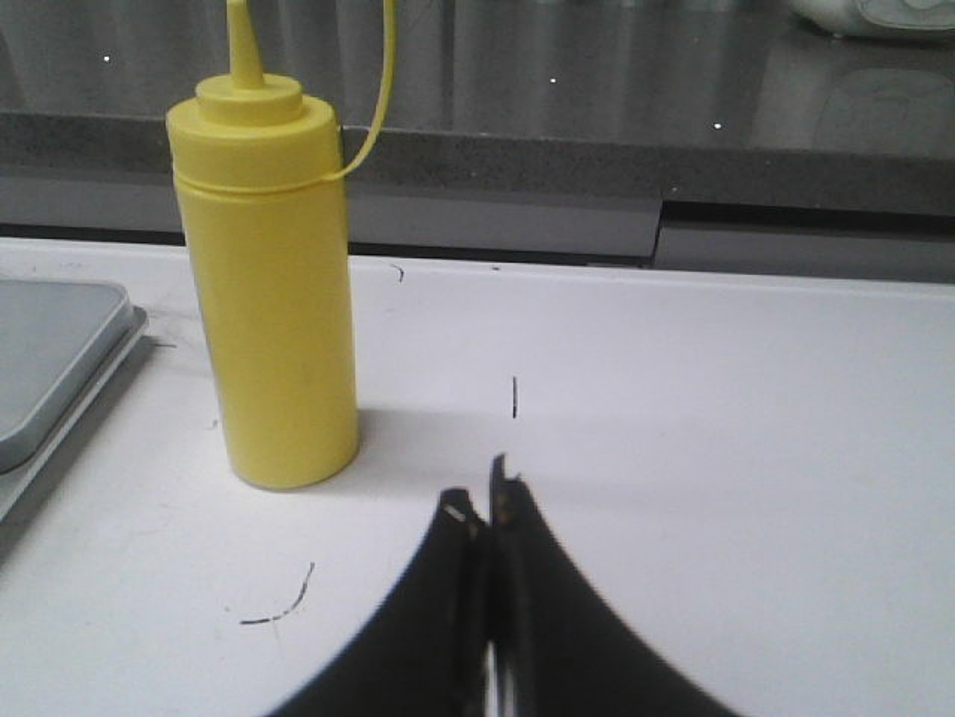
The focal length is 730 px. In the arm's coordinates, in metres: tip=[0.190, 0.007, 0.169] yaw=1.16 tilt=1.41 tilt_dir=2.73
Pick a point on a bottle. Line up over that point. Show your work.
Bottle: at (257, 145)
Spot straight below the gripper: below the image
Offset right in the image ≈ -0.079 m
Offset up in the image ≈ 0.169 m
Image right, in the arm's axes = (cos(yaw), sin(yaw)) = (cos(1.16), sin(1.16)) = (0.399, 0.917)
Image up, in the arm's axes = (-sin(yaw), cos(yaw)) = (-0.917, 0.399)
Move = offset right × image right + offset up × image up = -0.079 × (0.399, 0.917) + 0.169 × (-0.917, 0.399) = (-0.186, -0.005) m
Goal = tip + move = (0.190, 0.007) + (-0.186, -0.005) = (0.004, 0.002) m
Length of the move = √((-0.186)² + (-0.005)²) = 0.186 m
Already lined up (within 0.02 m)? 0.186 ≥ 0.02, so no
